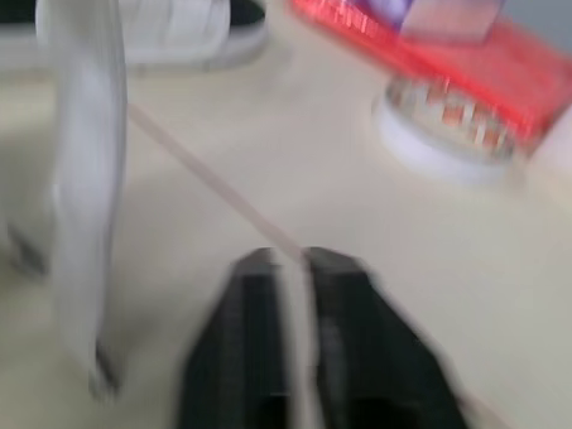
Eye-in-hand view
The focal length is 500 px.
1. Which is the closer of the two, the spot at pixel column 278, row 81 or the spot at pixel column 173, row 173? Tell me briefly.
the spot at pixel column 173, row 173
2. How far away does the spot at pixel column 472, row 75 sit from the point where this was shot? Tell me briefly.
Maybe 42.4 cm.
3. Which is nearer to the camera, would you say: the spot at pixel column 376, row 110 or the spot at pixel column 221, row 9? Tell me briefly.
That would be the spot at pixel column 221, row 9.
